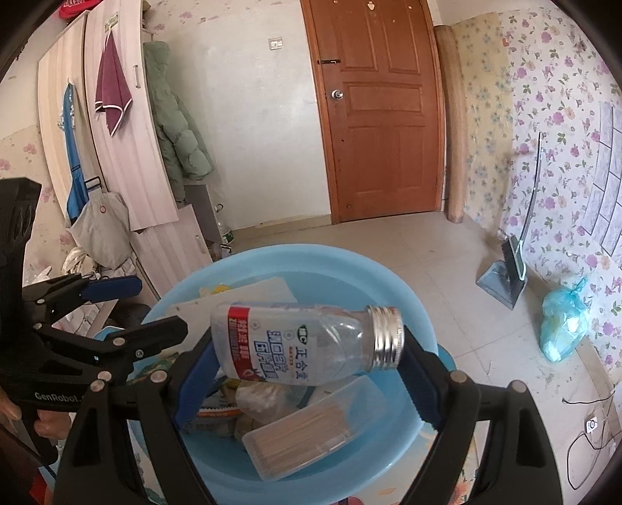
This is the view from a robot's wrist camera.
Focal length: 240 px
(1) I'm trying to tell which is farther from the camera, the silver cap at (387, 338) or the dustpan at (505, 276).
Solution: The dustpan.
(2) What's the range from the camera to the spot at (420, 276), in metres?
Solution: 1.091 metres.
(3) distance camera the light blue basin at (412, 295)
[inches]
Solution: 6.8 inches.
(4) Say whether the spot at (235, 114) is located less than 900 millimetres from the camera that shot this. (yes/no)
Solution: No.
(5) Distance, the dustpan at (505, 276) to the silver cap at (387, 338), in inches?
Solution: 50.6 inches.
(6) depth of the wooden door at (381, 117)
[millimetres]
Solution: 1226 millimetres.
